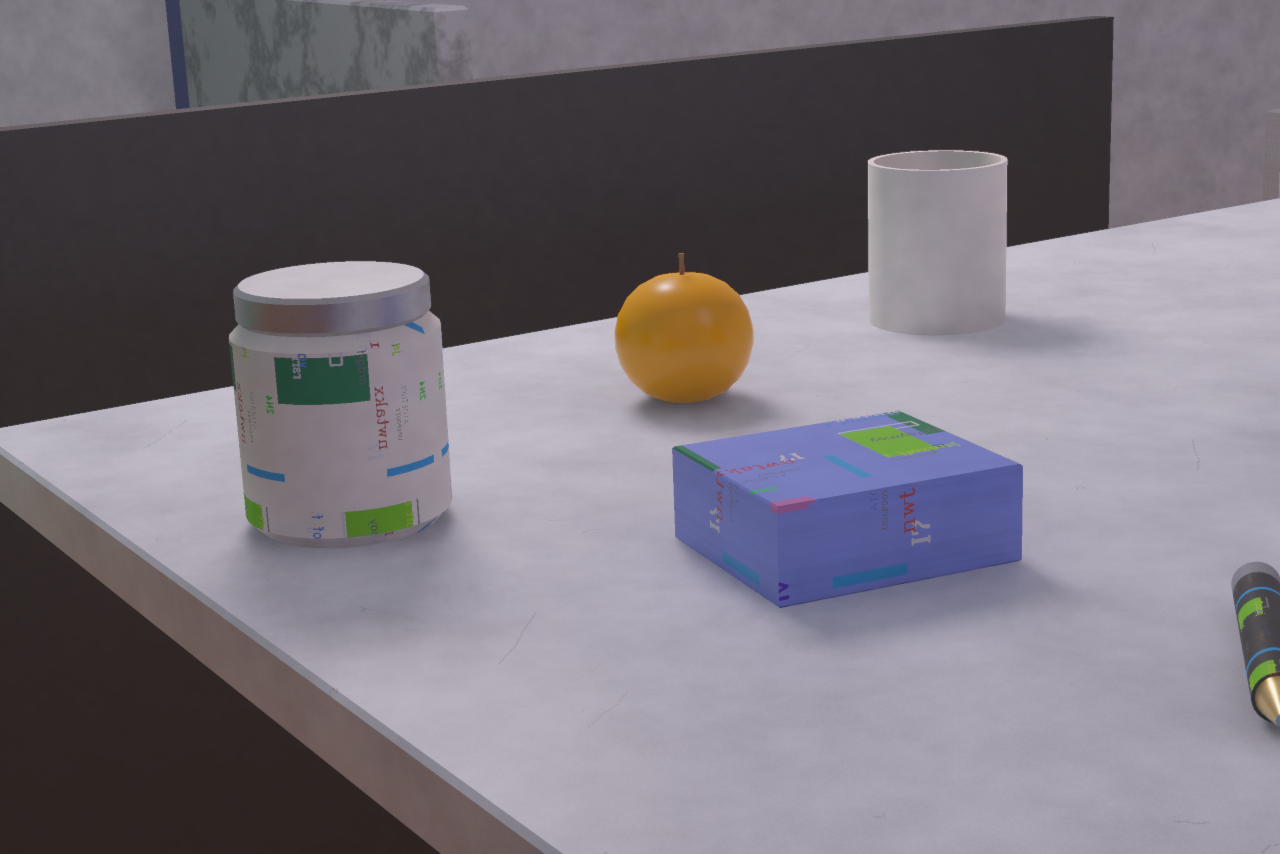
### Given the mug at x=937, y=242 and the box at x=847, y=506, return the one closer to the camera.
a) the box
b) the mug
a

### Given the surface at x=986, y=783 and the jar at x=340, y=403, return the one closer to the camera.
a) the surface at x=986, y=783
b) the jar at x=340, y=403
a

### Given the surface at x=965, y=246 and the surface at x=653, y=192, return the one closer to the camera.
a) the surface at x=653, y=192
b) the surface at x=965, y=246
b

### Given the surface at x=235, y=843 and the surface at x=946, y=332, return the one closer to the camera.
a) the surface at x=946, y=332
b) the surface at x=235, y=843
a

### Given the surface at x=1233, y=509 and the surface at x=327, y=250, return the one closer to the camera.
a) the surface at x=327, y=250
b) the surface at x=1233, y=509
b

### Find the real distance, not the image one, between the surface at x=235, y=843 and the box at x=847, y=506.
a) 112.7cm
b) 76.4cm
b

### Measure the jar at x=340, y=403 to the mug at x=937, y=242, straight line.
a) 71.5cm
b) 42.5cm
b

